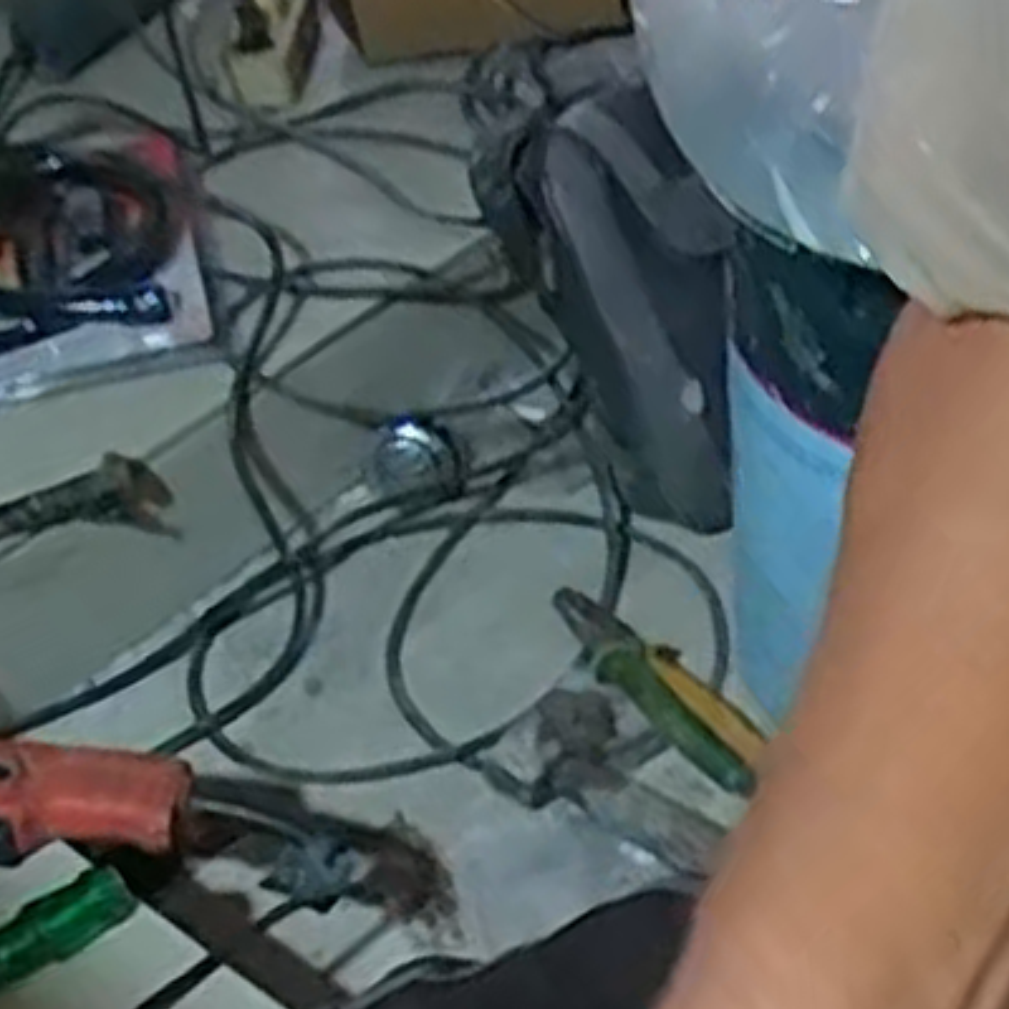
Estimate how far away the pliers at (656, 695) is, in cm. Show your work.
Edges: (554, 594), (757, 775)
True size parallel to the image plane ≈ 15.4 cm
Size in pixels = √((757 − 554)² + (775 − 594)²) = 272 px
Focal length ≈ 1700 px
Distance from the camera = focal length × true size / size in pixels = 1700 × 15.4 / 272 = 96.2 cm
